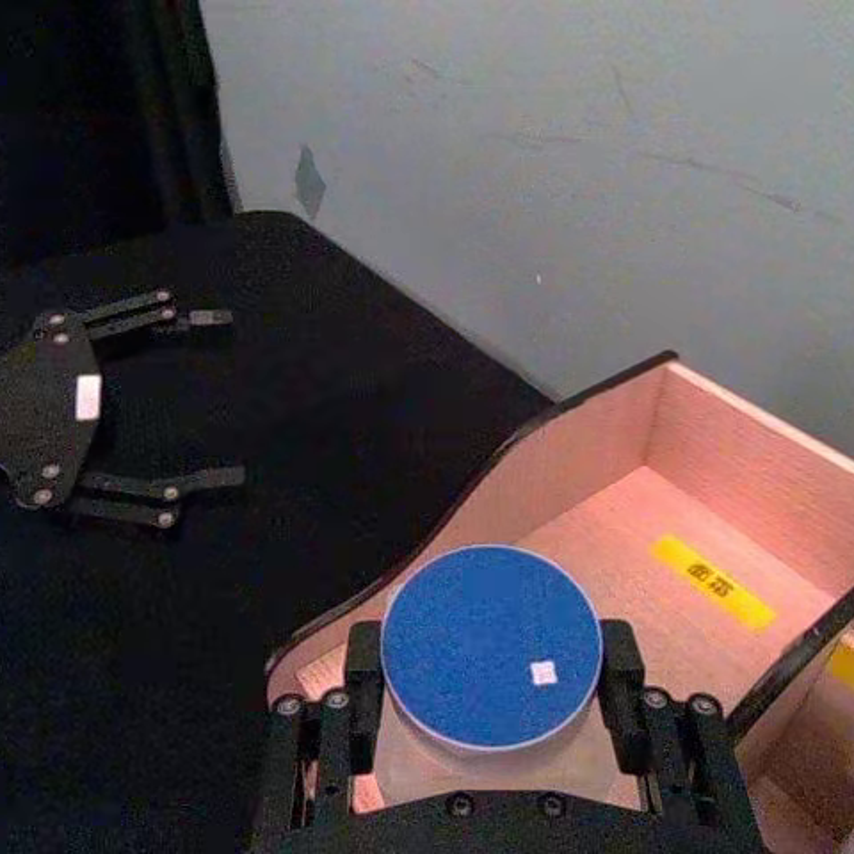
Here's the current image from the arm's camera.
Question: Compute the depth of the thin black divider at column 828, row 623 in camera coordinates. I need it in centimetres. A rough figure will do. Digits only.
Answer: 19

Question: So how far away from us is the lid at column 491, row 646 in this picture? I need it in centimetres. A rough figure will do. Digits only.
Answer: 14

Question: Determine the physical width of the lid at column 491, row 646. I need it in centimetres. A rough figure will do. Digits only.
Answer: 4

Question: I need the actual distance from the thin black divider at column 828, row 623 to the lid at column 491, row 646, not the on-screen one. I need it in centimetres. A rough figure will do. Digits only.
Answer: 10

